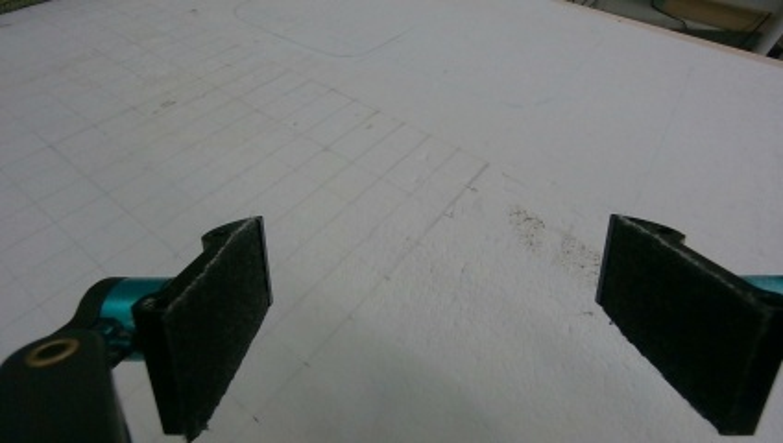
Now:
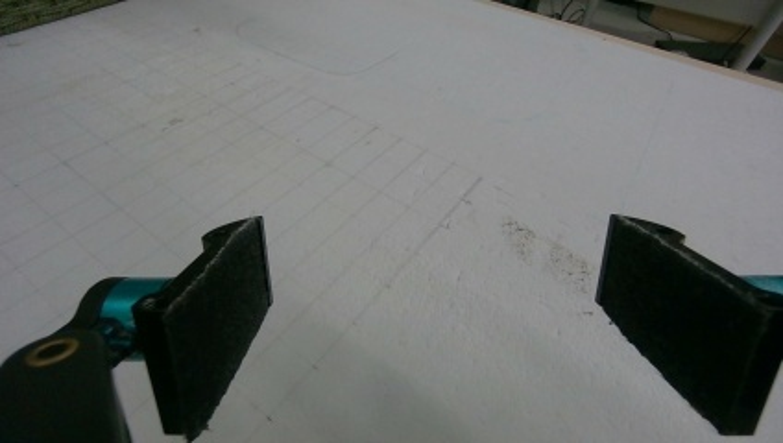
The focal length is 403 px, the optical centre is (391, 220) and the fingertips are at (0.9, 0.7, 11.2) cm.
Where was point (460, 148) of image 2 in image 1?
[466, 133]
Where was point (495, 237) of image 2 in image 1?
[503, 226]
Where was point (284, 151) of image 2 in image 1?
[281, 135]
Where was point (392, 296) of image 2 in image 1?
[391, 288]
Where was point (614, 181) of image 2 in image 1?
[629, 169]
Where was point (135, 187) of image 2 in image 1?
[124, 171]
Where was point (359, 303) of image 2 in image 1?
[355, 296]
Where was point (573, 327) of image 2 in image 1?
[585, 323]
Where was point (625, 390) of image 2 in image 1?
[641, 392]
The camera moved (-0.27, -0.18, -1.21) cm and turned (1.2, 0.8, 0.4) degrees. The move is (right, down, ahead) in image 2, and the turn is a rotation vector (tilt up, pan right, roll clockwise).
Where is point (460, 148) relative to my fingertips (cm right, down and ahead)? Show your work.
In image 1: (466, 133)
Lens distortion: small
With the camera's turn undone = (466, 133) rotated by (-1.2, -0.8, -0.4) degrees = (459, 142)
Shift in y = 142 - 148 = -6 px, too small to triangulate
Depth ≈ 25.5 cm
Right of the camera = (x - centre x) * depth / focal length = (460 - 391) * 25.5 / 403 = 4.4 cm
Down from the camera = (y - centre y) * depth / focal length = (148 - 220) * 25.5 / 403 = -4.6 cm
From the fingertips = (right, down, depth) - fingertips = (4.4, -4.6, 25.5) - (0.9, 0.7, 11.2) = (3.5, -5.3, 14.3) cm
If I closed now, would that point be between the fingertips? no
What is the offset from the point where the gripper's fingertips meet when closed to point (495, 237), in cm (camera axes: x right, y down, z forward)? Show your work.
In image 1: (503, 226)
Lens distortion: small
With the camera's turn undone = (503, 226) rotated by (-1.2, -0.8, -0.4) degrees = (497, 234)
Shift in y = 234 - 237 = -3 px, too small to triangulate
Depth ≈ 20.6 cm
Right of the camera = (x - centre x) * depth / focal length = (495 - 391) * 20.6 / 403 = 5.3 cm
Down from the camera = (y - centre y) * depth / focal length = (237 - 220) * 20.6 / 403 = 0.9 cm
From the fingertips = (right, down, depth) - fingertips = (5.3, 0.9, 20.6) - (0.9, 0.7, 11.2) = (4.4, 0.2, 9.4) cm
If I closed now, would that point be between the fingertips? no
